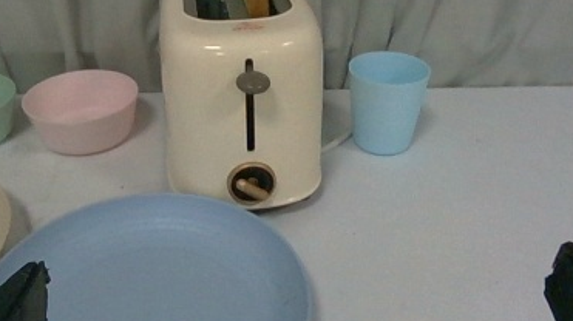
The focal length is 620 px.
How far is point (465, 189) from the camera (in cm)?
55.3
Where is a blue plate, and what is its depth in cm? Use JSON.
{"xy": [179, 298], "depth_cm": 43.8}
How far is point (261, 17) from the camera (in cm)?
48.5
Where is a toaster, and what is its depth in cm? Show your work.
Location: (241, 74)
Edges: (162, 85), (322, 85)
Size in the image = 322 - 162 = 160 px
Physical size ≈ 12.5 cm
Depth = focal length × physical size / size in the image = 620 × 12.5 / 160 = 48.4 cm
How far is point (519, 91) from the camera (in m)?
0.706
